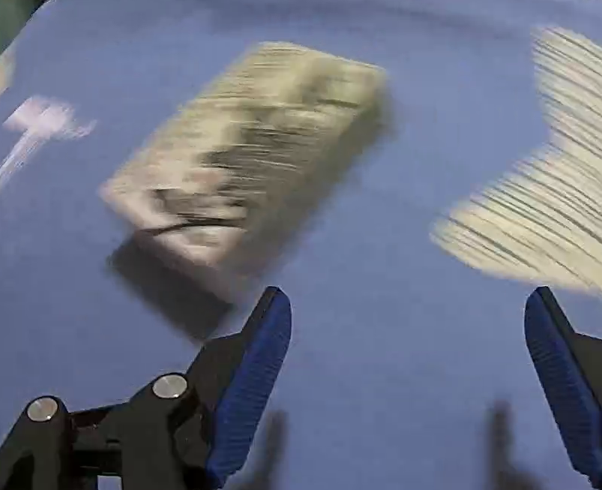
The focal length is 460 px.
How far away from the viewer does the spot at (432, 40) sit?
22.8 centimetres.
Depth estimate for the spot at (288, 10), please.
27.2 centimetres.
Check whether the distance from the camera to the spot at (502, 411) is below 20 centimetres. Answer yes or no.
Yes.
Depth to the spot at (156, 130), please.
24.2 centimetres.
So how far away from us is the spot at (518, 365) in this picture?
13.3 centimetres.
